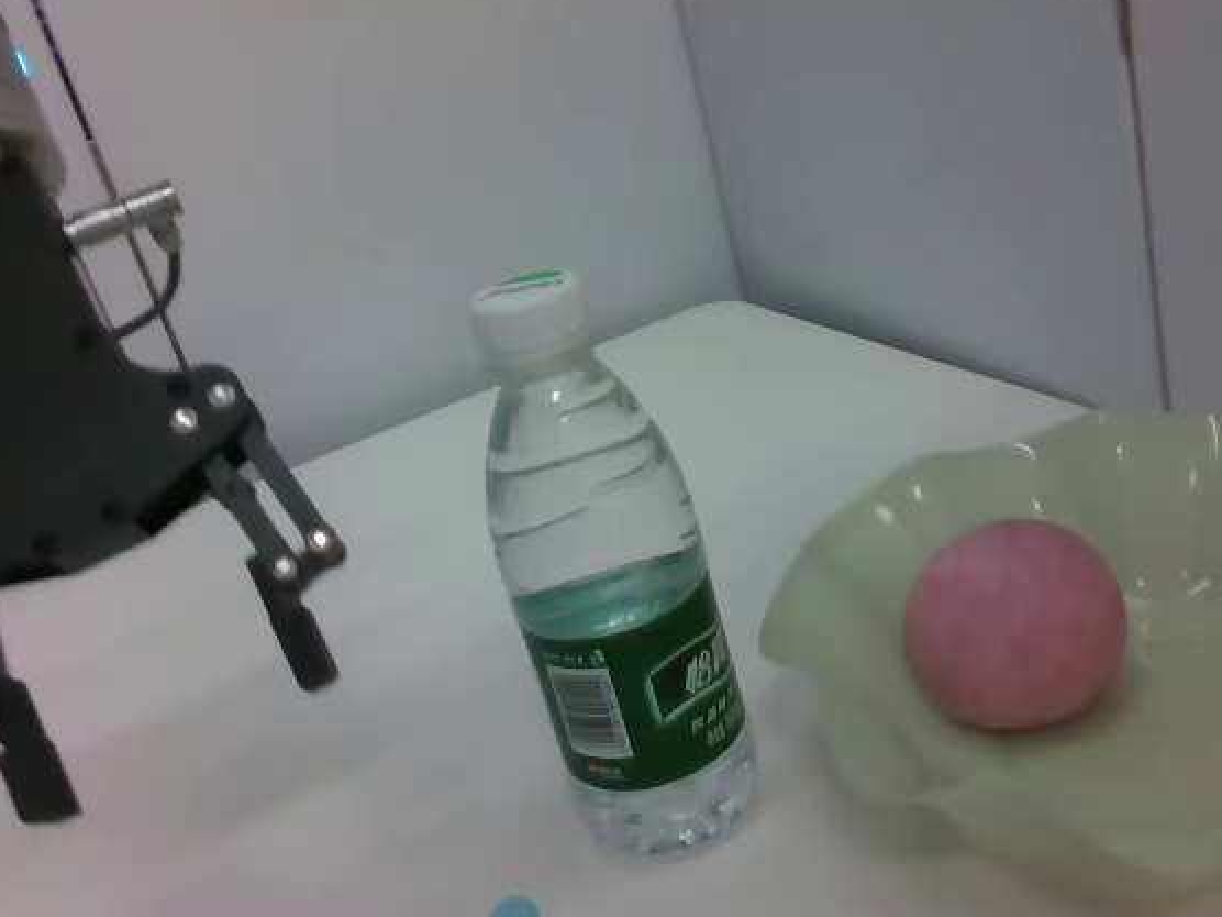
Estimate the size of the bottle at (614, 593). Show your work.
Actual size ≈ 18.2 cm
Edges: (510, 281), (699, 848)
Apparent size = √((699 − 510)² + (848 − 281)²) = 598 px
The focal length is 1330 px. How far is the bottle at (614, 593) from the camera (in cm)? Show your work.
Distance from the camera = focal length × actual size ÷ apparent size = 1330 × 18.2 ÷ 598 = 40.5 cm
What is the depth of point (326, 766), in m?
0.50
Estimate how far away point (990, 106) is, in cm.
61.5
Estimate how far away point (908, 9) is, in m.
0.64
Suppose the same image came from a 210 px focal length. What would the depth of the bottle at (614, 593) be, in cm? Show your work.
Distance from the camera = focal length × actual size ÷ apparent size = 210 × 18.2 ÷ 598 = 6.4 cm
